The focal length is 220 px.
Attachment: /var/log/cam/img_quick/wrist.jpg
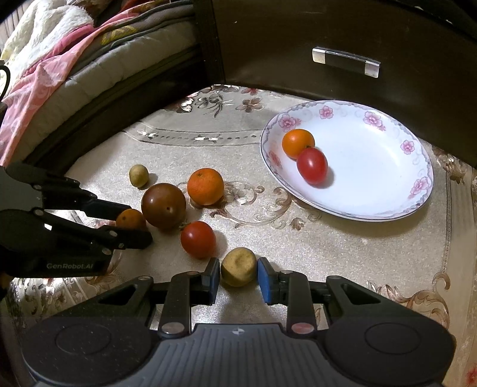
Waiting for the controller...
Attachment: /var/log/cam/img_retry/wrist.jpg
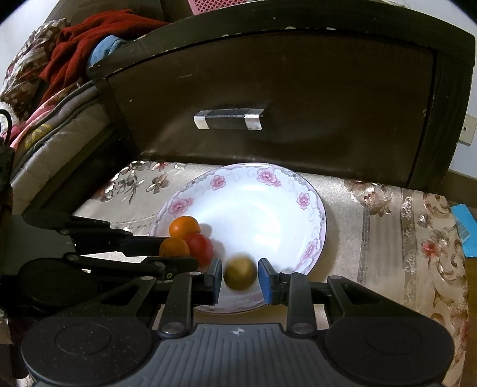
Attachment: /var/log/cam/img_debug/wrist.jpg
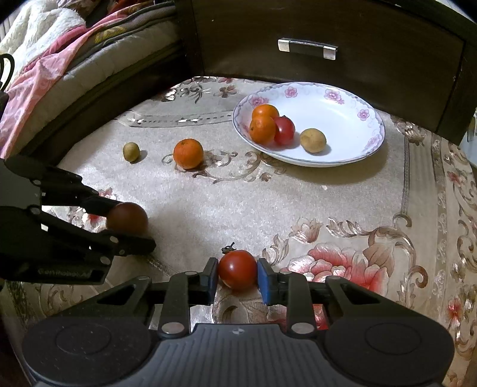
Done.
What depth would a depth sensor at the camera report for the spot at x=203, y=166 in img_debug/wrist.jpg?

About 24.7 cm

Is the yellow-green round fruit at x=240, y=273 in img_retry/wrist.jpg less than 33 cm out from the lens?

Yes

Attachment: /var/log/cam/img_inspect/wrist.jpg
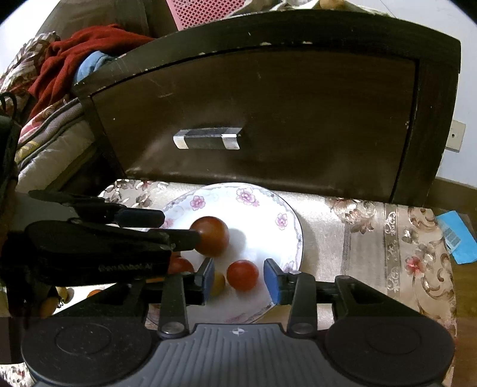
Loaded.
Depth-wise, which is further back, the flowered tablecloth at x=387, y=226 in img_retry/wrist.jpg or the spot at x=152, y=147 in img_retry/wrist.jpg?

The spot at x=152, y=147 in img_retry/wrist.jpg

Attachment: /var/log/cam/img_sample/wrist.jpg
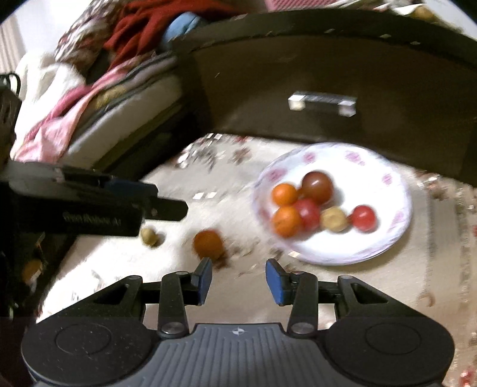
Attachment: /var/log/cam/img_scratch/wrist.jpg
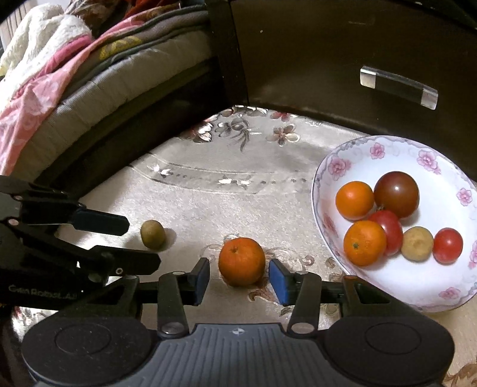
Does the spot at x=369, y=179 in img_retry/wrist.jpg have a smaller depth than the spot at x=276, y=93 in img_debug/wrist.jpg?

Yes

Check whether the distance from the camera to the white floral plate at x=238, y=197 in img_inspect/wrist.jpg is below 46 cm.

Yes

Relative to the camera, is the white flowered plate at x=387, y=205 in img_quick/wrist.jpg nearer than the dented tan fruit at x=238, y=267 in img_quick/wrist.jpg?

No

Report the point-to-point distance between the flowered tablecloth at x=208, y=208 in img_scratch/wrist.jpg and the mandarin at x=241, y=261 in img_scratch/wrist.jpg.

About 8.6 cm

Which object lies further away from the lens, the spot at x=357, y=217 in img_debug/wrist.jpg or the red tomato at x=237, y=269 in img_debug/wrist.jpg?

The spot at x=357, y=217 in img_debug/wrist.jpg

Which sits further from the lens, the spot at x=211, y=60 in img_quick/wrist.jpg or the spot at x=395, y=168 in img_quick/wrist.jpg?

The spot at x=211, y=60 in img_quick/wrist.jpg

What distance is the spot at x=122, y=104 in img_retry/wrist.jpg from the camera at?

About 31.2 cm

